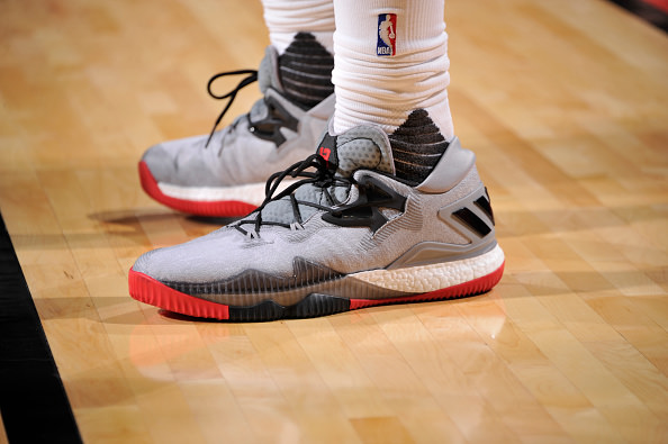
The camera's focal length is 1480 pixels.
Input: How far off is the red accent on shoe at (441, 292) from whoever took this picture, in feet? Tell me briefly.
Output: Approximately 4.3 ft.
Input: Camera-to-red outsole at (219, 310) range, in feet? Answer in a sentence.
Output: The camera is 4.1 ft from the red outsole at (219, 310).
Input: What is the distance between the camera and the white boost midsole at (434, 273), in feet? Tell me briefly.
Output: About 4.2 ft from the camera.
